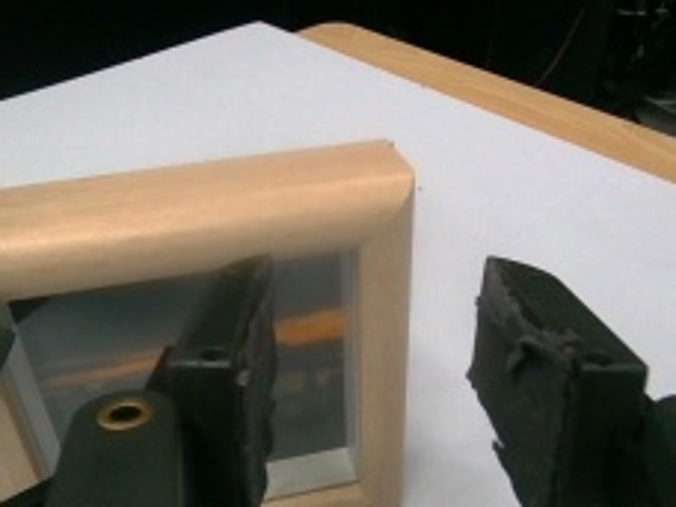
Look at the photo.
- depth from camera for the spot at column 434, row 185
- I'd estimate 38.0 centimetres.
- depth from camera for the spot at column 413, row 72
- I'd estimate 55.1 centimetres.
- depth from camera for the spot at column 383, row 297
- I'd estimate 16.3 centimetres.
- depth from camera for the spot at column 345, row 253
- I'd estimate 15.9 centimetres.
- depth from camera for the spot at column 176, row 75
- I'd estimate 50.8 centimetres.
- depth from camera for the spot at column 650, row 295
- I'd estimate 30.4 centimetres.
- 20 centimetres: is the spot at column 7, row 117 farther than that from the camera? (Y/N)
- Y
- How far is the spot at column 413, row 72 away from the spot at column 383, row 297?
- About 42.4 centimetres, straight-line.
